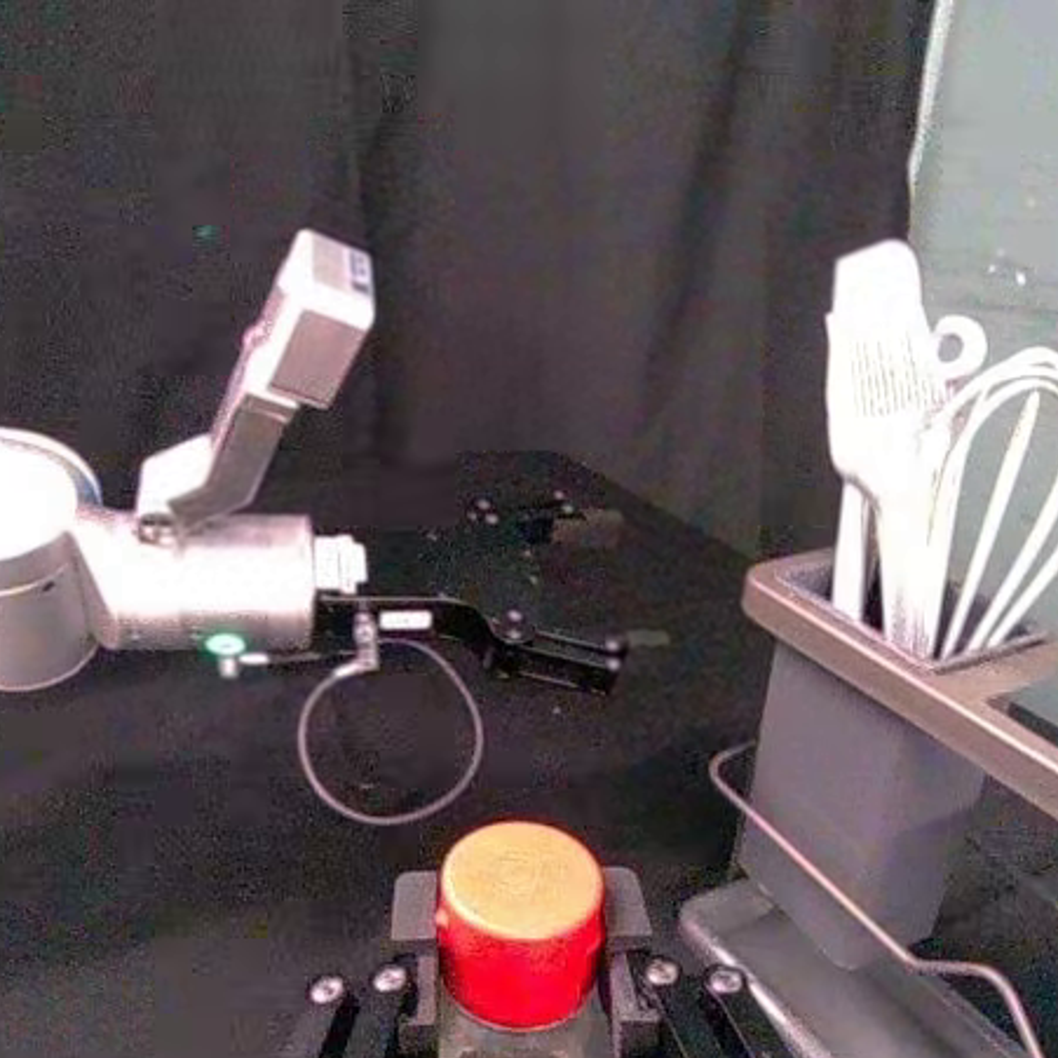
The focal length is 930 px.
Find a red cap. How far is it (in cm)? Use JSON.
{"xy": [521, 923], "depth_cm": 13.1}
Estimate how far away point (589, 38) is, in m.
0.728
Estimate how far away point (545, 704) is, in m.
0.503
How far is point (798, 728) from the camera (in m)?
0.297
